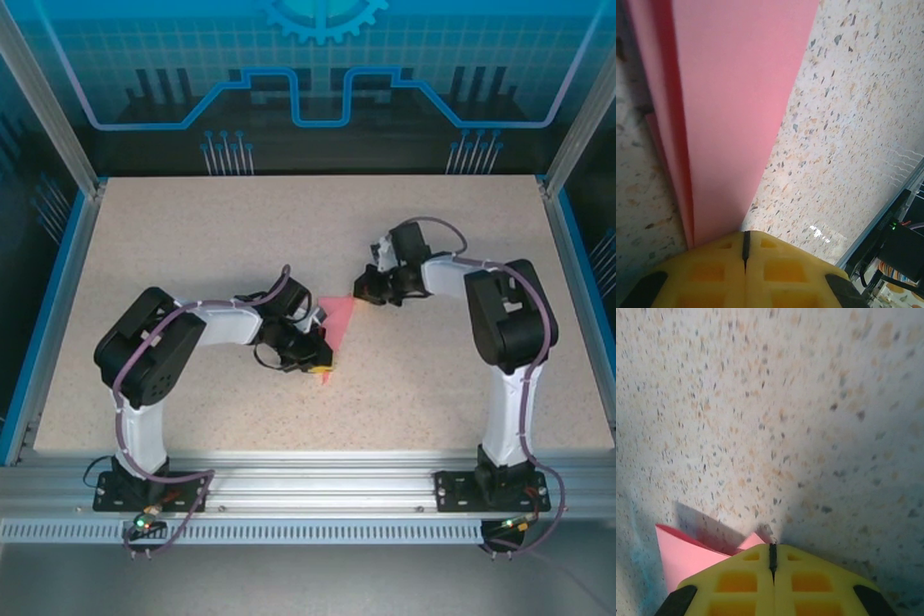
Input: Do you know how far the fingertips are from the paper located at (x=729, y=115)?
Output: From the end effector fingertips to the paper located at (x=729, y=115) it is 5.6 cm.
